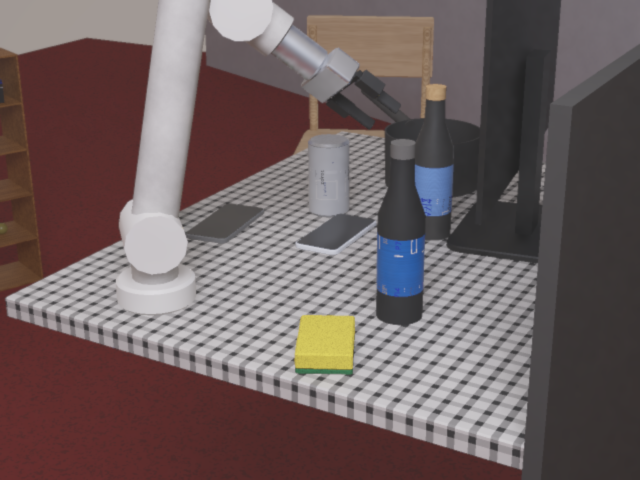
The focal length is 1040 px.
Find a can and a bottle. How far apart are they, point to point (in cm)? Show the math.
Can: at (328, 175), depth ≈ 164.8 cm
Bottle: at (435, 165), depth ≈ 153.7 cm
Offset across the image ≈ 15.7 cm
Depth offset = 164.8 − 153.7 = 11.1 cm
Total distance = √(offset across the image² + depth offset²) = √(15.7² + 11.1²) = 19.2 cm
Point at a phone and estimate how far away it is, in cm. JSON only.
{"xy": [335, 234], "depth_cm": 158.7}
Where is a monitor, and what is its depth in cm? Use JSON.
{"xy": [512, 129], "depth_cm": 146.0}
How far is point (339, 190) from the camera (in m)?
1.66
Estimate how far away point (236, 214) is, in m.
1.67
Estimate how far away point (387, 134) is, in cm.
178.0
